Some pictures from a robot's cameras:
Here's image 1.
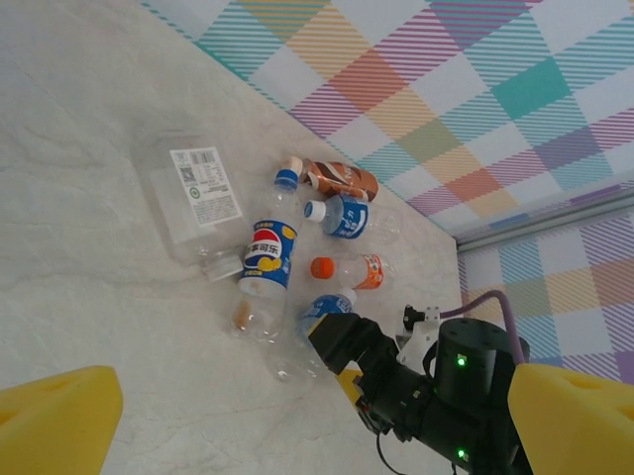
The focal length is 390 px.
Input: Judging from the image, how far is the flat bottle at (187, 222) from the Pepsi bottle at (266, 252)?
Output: The estimated distance from the Pepsi bottle at (266, 252) to the flat bottle at (187, 222) is 3.8in.
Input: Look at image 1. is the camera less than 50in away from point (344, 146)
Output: Yes
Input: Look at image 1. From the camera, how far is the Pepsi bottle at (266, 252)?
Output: The estimated depth of the Pepsi bottle at (266, 252) from the camera is 17.4in.
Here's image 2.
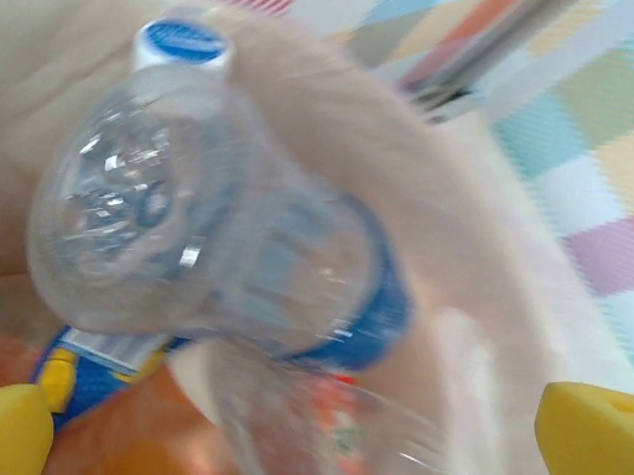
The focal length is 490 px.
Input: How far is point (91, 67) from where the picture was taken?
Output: The range from the camera to point (91, 67) is 6.5in.
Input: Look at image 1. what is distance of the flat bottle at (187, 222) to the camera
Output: Relative to the camera, the flat bottle at (187, 222) sits at a depth of 15.2in.
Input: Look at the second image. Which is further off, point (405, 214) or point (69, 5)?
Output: In terms of distance to the camera, between point (405, 214) and point (69, 5) the larger belongs to point (405, 214).
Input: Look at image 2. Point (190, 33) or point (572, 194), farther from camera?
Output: Checking point (190, 33) against point (572, 194), the farther from the camera turns out to be point (572, 194).
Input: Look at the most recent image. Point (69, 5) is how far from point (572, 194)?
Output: A string stretched from point (572, 194) to point (69, 5) would measure 24.4in.
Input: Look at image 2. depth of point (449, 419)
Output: The camera is separated from point (449, 419) by 7.7in.
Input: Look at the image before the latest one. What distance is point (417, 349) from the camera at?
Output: Along the camera's viewing axis, point (417, 349) is 16.1in out.
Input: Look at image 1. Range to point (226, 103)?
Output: Point (226, 103) is at a depth of 21.2in.
